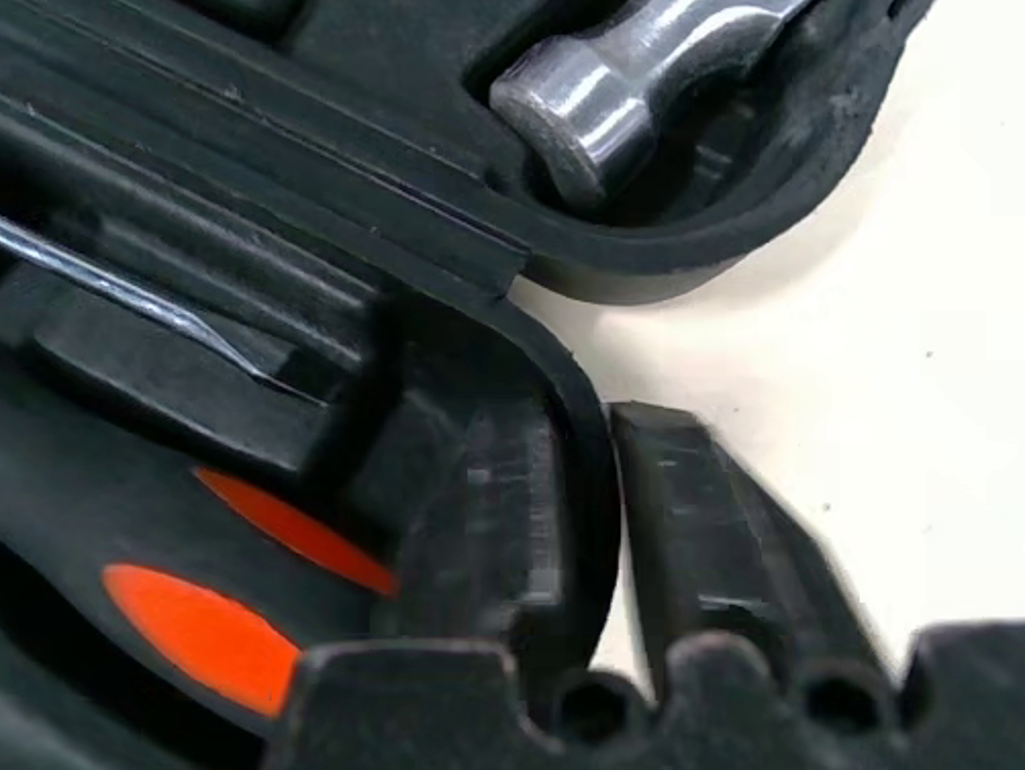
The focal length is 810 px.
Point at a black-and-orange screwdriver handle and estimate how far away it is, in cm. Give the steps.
Location: (209, 579)
Endpoints: (52, 585), (147, 442)
Size in the image = sqrt((147 - 52)^2 + (585 - 442)^2) = 172 px
Physical size ≈ 2.1 cm
Depth = focal length * physical size / size in the image = 810 * 2.1 / 172 = 9.9 cm
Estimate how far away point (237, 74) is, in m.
0.107
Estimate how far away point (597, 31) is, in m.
0.110
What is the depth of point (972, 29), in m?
0.135
